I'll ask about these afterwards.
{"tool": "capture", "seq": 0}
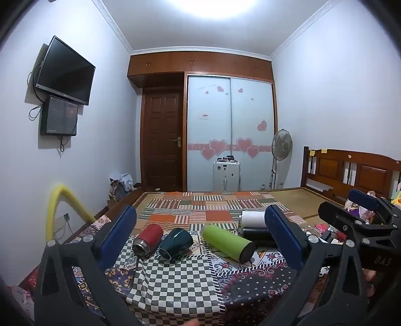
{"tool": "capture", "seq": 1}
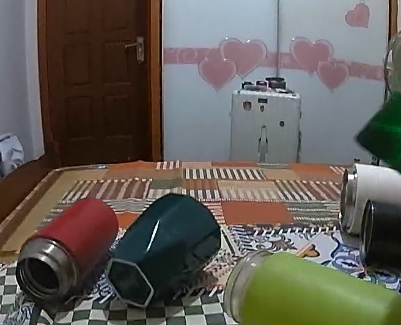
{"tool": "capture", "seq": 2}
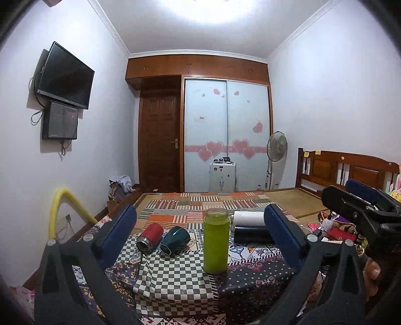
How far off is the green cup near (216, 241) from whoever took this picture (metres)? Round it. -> About 0.3 metres.
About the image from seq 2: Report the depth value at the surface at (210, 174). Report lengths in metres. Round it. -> I'd estimate 2.1 metres.
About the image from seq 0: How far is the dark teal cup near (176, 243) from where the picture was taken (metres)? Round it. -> Around 0.4 metres.
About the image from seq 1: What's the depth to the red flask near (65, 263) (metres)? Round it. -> I'd say 0.3 metres.
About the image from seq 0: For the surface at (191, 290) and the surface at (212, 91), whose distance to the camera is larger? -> The surface at (212, 91) is more distant.
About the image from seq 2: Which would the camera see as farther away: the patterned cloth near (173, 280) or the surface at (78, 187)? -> It's the surface at (78, 187).
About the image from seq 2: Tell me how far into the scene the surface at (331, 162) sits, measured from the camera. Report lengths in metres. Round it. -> Depth: 1.1 metres.
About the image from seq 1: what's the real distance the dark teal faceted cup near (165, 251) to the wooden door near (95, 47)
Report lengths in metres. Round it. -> Best guess: 2.7 metres.
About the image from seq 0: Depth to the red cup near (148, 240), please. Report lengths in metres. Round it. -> The red cup near (148, 240) sits about 0.4 metres away.
